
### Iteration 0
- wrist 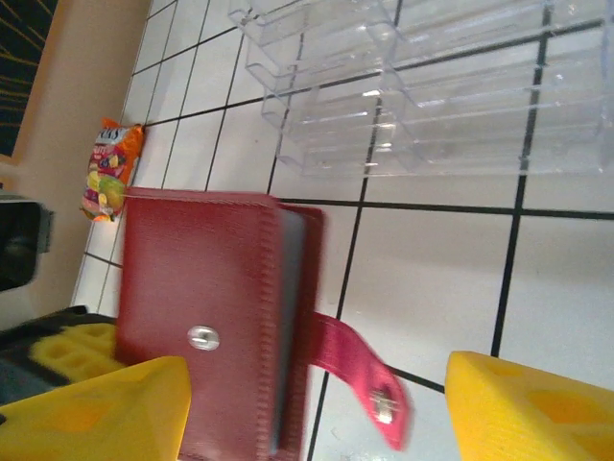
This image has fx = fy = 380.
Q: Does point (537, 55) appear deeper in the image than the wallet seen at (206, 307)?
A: yes
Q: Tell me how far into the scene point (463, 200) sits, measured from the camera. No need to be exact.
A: roughly 22 cm

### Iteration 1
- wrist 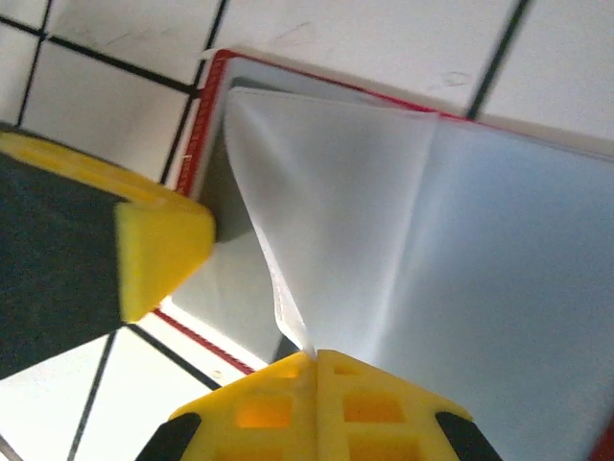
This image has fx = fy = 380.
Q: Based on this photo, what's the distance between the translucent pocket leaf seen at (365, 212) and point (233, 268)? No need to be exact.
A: roughly 5 cm
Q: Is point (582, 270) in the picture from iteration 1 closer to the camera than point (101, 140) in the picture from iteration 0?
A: yes
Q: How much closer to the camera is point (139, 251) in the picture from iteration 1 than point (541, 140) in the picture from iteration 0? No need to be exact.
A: 10 cm
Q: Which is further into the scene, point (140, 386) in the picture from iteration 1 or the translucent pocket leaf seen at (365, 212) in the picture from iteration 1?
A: point (140, 386) in the picture from iteration 1
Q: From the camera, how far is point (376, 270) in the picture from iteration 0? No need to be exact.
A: roughly 25 cm
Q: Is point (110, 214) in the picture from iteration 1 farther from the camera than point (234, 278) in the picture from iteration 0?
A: no
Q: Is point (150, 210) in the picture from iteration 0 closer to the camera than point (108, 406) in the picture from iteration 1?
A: yes
